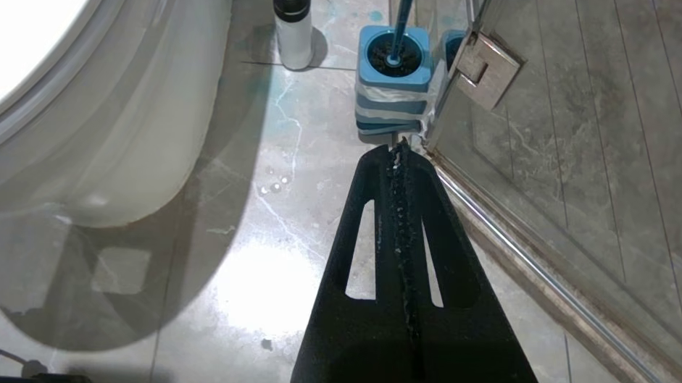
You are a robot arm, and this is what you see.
What is the depth value of the surface at (583, 206) (metres)? A rough figure will do. 0.55 m
Looking at this photo, what's the depth of the surface at (470, 158) (metres)? A rough figure will do. 0.65 m
I'm wondering how far the surface at (470, 158) is from the surface at (583, 206). Report lengths in metres. A rough figure will do. 0.16 m
I wonder if the surface at (256, 128) is further away from the camera than the surface at (452, 113). Yes or no? yes
